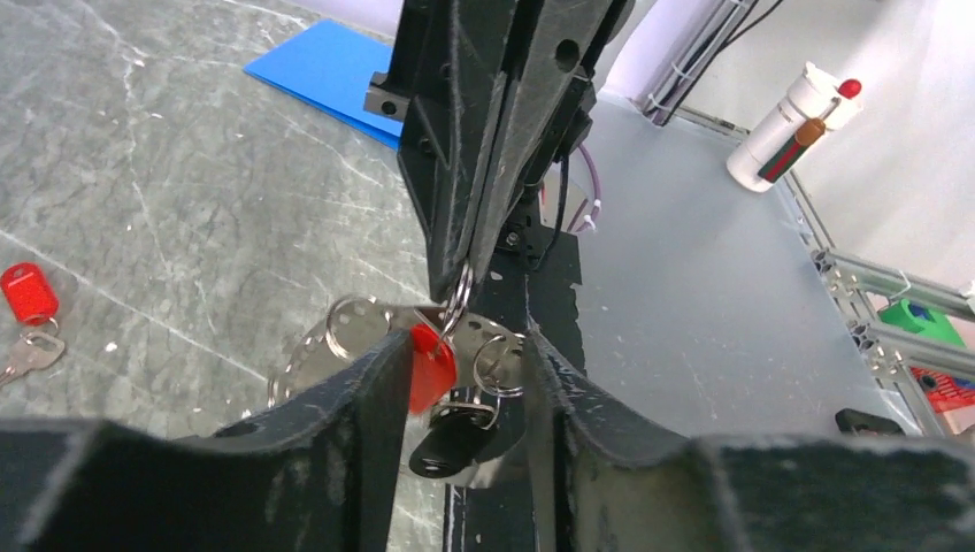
Q1. In a pixel editor, which arrow, left or right, would you hold to drag a marker placed on the red-headed key at pixel (435, 367) over to the silver key at pixel (38, 347)?
A1. Left

Q2. Suppose the silver key at pixel (38, 347) and the red-headed key at pixel (435, 367) were aligned directly in front of the lens, one behind the other. Which would hide the other, the red-headed key at pixel (435, 367) or the silver key at pixel (38, 347)?
A2. The red-headed key

Q3. To drag the red-headed key at pixel (435, 367) away from the silver key at pixel (38, 347), should I pull it rightward in the picture?
A3. Yes

